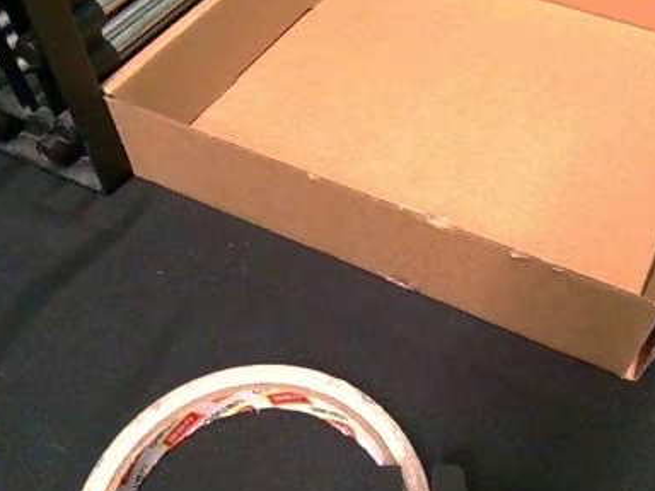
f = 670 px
Between pixel <89, 430> and pixel <70, 277>, which is at greater depth?
The farther one is pixel <70, 277>.
depth from camera for pixel <565, 306>
Give it in centimeters.
That's 18.8 centimeters.
Camera distance of pixel <640, 447>? Give it in centimeters.
18.2 centimeters.
Pixel <625, 382> or pixel <186, 178>, farther from camera?
Pixel <186, 178>, by depth.
